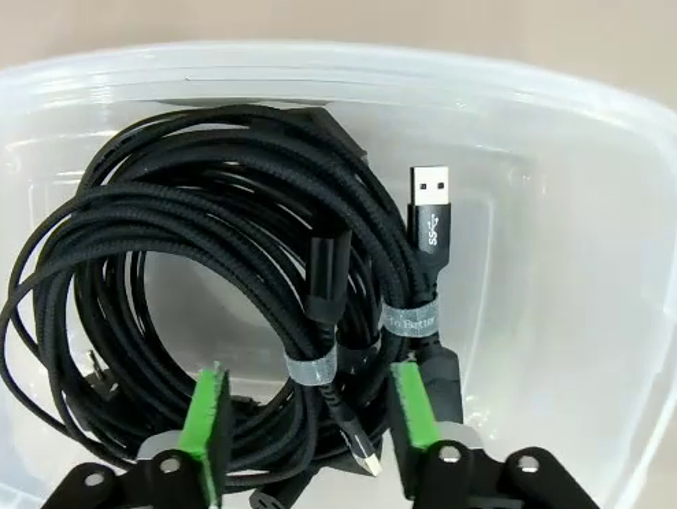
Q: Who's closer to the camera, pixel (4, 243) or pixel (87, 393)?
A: Pretty sure it's pixel (87, 393).
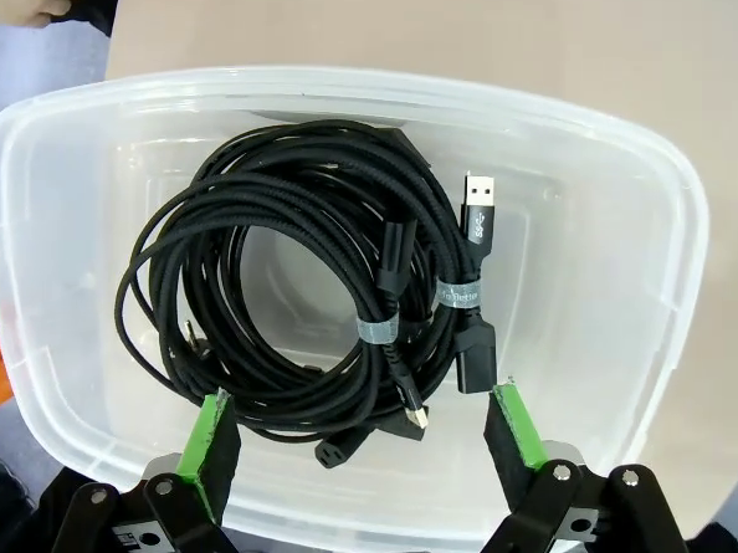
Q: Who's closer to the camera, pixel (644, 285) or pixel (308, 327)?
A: Pretty sure it's pixel (644, 285).
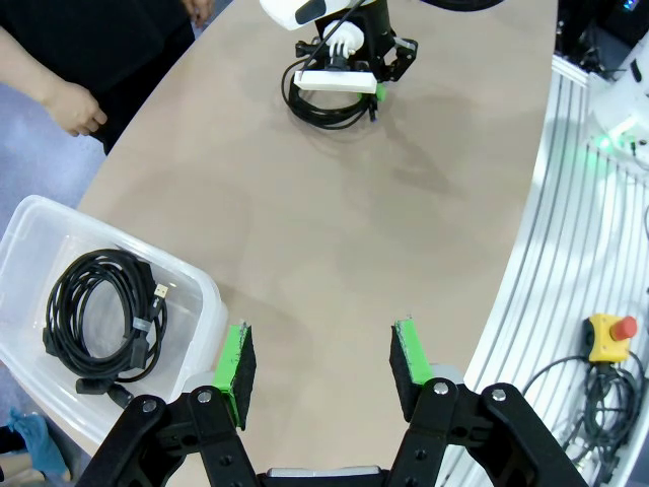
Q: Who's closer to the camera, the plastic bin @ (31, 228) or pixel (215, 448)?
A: Pretty sure it's pixel (215, 448).
